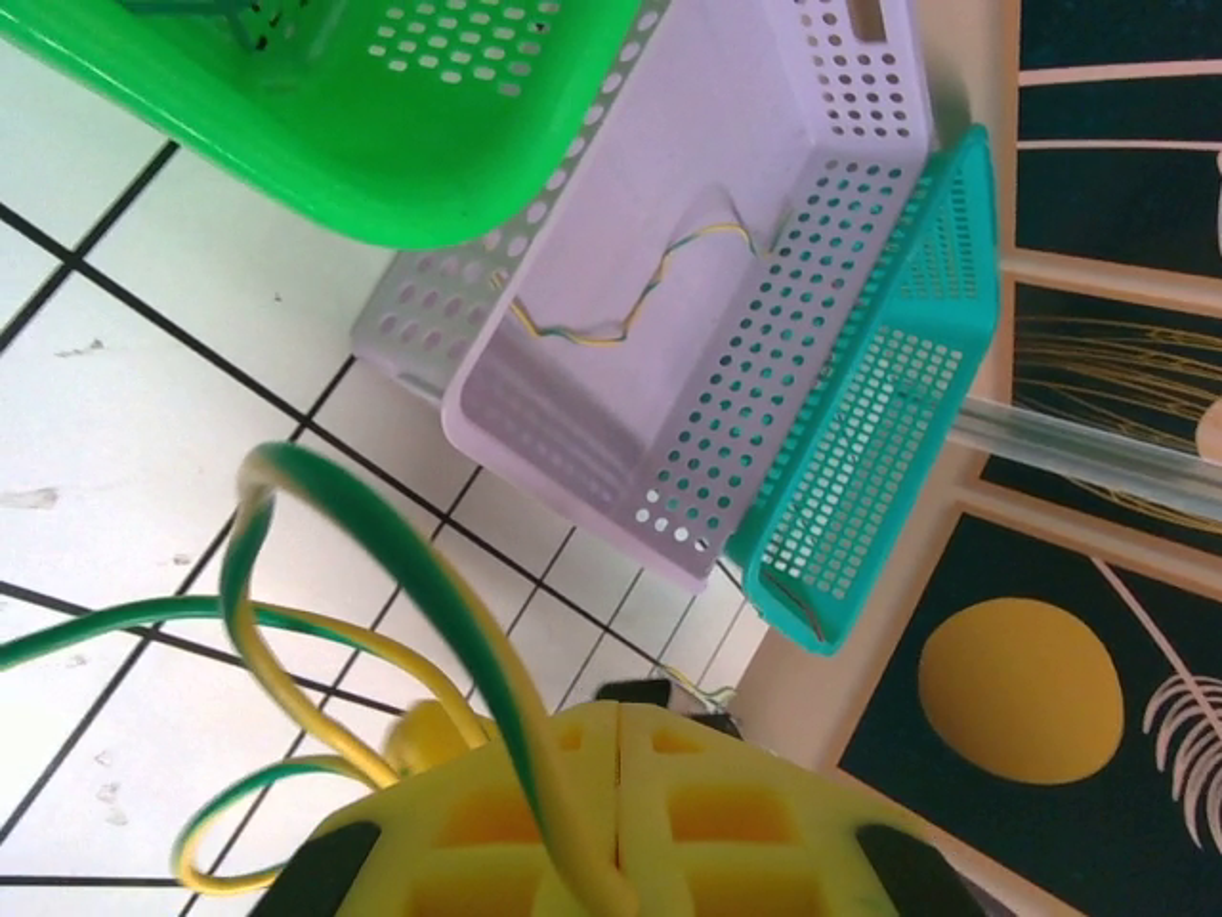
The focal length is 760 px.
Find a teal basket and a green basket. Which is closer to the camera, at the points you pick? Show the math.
Teal basket: at (812, 543), depth ≈ 66.9 cm
Green basket: at (405, 123), depth ≈ 24.0 cm
Depths: 24.0 < 66.9
Closer: green basket
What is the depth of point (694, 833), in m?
0.071
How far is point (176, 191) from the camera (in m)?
0.246
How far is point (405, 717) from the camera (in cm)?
20.4
